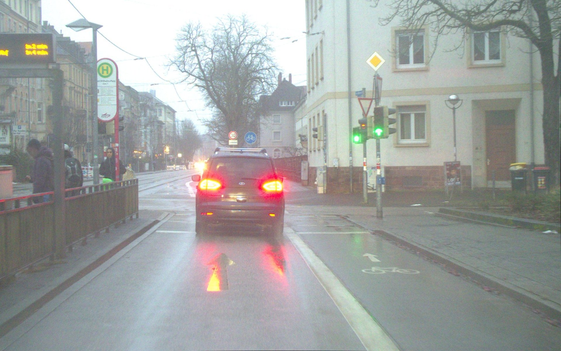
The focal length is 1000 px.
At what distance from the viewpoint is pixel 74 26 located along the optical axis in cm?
1896

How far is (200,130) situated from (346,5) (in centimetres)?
2895

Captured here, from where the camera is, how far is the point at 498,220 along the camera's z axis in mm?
22059

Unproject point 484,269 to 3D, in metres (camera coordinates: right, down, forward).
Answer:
(2.74, 1.29, 13.31)

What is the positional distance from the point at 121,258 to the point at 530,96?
25.8 meters

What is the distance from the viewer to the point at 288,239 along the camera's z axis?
64.7 ft

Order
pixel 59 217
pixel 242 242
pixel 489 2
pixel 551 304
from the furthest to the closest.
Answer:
pixel 489 2 → pixel 242 242 → pixel 59 217 → pixel 551 304

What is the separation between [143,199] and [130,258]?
9.08m

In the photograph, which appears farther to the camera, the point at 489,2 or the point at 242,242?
the point at 489,2

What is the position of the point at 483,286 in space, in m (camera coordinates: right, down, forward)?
(2.53, 1.41, 12.37)

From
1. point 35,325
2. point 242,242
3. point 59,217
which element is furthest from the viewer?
point 242,242

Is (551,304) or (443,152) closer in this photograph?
(551,304)

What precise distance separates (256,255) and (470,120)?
960 inches

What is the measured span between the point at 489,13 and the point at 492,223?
1151cm

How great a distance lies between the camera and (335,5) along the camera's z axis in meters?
40.9

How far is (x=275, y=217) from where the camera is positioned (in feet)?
64.9

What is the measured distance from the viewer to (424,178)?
39951mm

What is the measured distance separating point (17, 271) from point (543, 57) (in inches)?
1186

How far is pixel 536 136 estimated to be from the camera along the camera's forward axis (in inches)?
1497

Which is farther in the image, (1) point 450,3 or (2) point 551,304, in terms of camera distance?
(1) point 450,3

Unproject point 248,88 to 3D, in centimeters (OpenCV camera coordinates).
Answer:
(-211, -585, 7082)

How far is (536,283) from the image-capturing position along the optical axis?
11806 mm

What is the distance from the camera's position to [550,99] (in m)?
37.8
